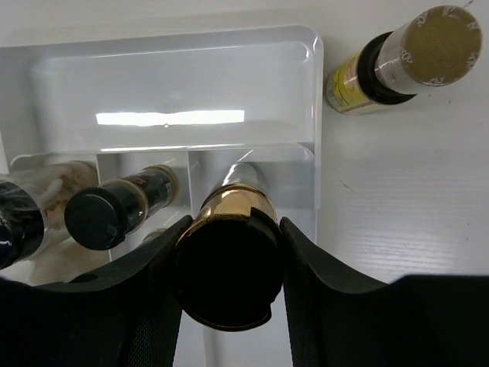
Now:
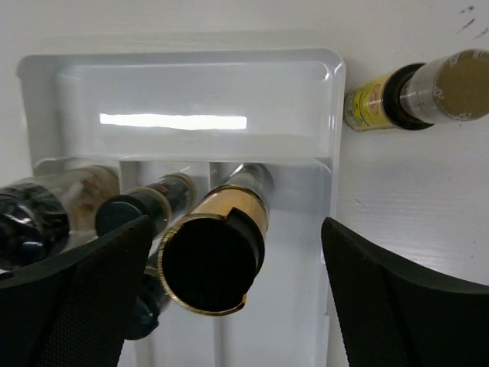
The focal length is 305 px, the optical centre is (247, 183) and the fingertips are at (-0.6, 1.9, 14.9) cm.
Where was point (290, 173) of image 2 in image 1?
[275, 159]
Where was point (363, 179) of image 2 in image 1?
[349, 163]
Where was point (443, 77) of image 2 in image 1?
[411, 39]
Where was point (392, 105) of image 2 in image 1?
[366, 79]
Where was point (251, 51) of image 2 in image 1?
[228, 34]
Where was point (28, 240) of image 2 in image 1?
out of view
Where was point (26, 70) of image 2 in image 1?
out of view
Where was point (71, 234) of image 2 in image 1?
[46, 232]
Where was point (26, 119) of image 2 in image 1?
out of view
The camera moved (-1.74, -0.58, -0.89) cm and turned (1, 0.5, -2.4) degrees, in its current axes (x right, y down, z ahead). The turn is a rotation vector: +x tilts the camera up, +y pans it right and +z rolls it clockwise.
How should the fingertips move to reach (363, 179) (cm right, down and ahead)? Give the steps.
Match in image 1: (349, 163)
Lens distortion: small
Without the rotation = (349, 163) rotated by (-1, -0.5, 2.4) degrees = (347, 173)
Shift in x = 347 - 363 = -16 px
Pixels from centre = 347 - 247 = 100 px
Depth = (focal length · move right - pixels from centre · move ahead) / shift = (305 · (-1.74) - 100 · (-0.89)) / (-16) = (-530.7 - (-89)) / (-16) = -441.7 / (-16) = 27.6 cm
Right of the camera = (x - centre x) · depth / focal length = (363 - 247) · 27.6 / 305 = 10.5 cm
Down from the camera = (y - centre y) · depth / focal length = (179 - 183) · 27.6 / 305 = -0.4 cm
Offset = (right, down, depth) - fingertips = (10.5, -0.4, 27.6) - (-0.6, 1.9, 14.9) = (11.1, -2.3, 12.7) cm
Would the fingertips close on that exact spot? no
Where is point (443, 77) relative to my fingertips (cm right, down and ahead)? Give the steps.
Match in image 1: (411, 39)
Lens distortion: small
Without the rotation = (411, 39) rotated by (-1, -0.5, 2.4) degrees = (412, 53)
Shift in x = 412 - 443 = -31 px
Pixels from centre = 412 - 247 = 165 px
Depth = (focal length · move right - pixels from centre · move ahead) / shift = (305 · (-1.74) - 165 · (-0.89)) / (-31) = (-530.7 - (-146.85)) / (-31) = -383.85 / (-31) = 12.4 cm
Right of the camera ≈ 8.1 cm
Down from the camera ≈ -4.4 cm
Offset = (right, down, depth) - fingertips = (8.1, -4.4, 12.4) - (-0.6, 1.9, 14.9) = (8.7, -6.3, -2.5) cm
Would the fingertips close on that exact spot? no
